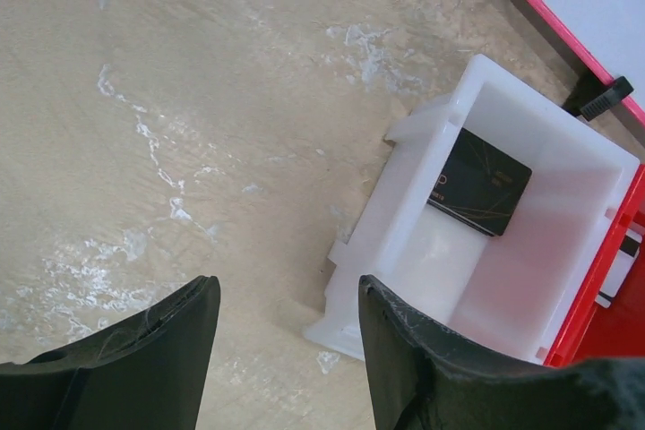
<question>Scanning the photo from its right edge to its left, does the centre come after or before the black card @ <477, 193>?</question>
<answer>after</answer>
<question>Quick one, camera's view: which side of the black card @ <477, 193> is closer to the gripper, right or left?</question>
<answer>left</answer>
